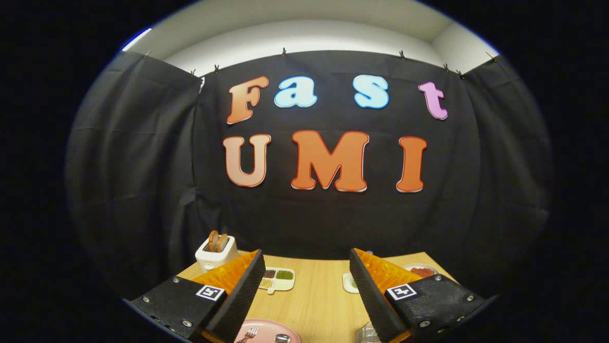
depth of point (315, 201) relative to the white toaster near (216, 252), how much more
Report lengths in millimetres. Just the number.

311

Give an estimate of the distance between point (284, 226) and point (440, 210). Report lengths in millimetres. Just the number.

858

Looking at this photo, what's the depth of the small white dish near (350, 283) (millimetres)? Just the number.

497

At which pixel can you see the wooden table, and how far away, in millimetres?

(317, 304), 387 millimetres

